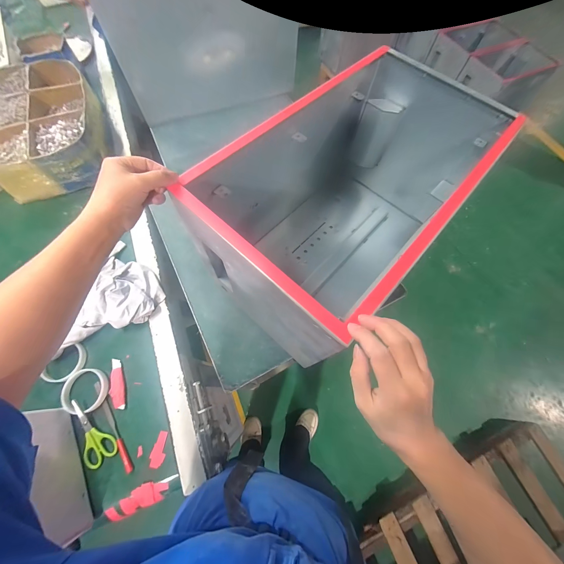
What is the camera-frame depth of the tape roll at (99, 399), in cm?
49.9
